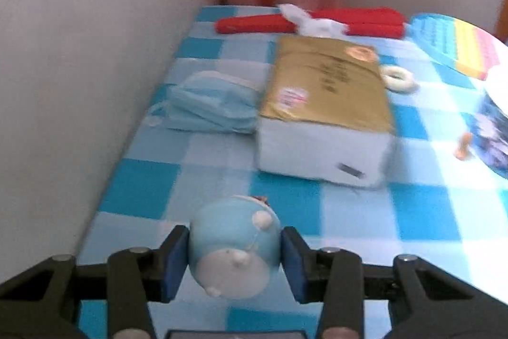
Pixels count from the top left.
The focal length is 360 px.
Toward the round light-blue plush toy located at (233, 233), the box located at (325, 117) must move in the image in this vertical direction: down.
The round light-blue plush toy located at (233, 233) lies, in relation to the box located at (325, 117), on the left side of it in the image.
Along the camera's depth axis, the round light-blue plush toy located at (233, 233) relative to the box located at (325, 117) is closer.
